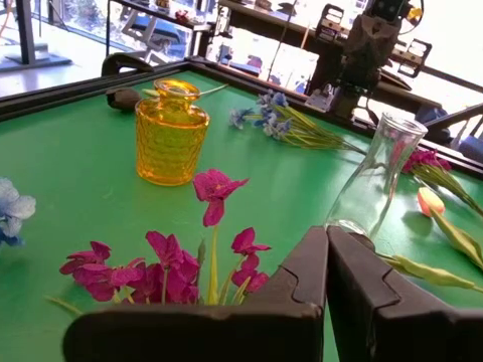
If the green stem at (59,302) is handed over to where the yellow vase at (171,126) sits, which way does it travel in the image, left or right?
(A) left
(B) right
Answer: (B)
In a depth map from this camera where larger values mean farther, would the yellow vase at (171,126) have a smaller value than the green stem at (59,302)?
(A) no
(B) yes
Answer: (A)
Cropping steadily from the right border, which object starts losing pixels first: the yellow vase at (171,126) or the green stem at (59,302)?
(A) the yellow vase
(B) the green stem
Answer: (A)
